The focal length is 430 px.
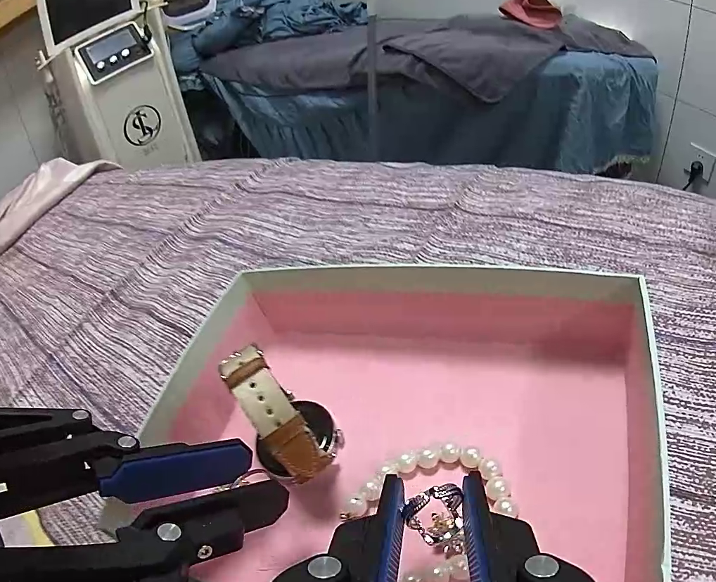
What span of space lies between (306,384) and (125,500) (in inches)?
4.46

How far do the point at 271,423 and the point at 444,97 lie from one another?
0.700 meters

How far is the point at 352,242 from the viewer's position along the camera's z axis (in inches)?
12.04

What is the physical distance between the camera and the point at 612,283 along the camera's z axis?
0.501 ft

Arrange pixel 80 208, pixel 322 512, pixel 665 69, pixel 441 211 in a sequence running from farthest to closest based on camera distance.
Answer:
pixel 665 69 > pixel 80 208 > pixel 441 211 > pixel 322 512

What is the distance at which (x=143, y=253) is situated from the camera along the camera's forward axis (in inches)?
14.73

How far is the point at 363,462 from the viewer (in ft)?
0.573

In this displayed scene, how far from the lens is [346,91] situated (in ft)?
2.996

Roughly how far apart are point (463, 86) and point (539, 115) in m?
0.140

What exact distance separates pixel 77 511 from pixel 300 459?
163 millimetres

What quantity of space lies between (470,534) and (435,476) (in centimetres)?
8.0

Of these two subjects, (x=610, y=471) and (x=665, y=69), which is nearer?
(x=610, y=471)

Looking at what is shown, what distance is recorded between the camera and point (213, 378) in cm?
20.5

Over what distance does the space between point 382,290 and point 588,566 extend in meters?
0.147

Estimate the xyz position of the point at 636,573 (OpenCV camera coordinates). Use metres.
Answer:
(0.084, 0.085, 0.091)

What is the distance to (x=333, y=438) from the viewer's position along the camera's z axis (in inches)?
7.09

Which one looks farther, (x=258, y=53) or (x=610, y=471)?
(x=258, y=53)

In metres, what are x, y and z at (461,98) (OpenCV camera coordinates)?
(0.162, -0.341, 0.684)

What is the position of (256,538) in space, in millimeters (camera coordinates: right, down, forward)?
(-48, 102, 160)

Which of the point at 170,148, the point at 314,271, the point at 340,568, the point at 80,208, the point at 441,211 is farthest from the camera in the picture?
the point at 170,148

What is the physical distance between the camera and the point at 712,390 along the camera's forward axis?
0.143 metres

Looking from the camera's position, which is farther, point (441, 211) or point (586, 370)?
point (441, 211)

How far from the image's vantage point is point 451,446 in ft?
0.528
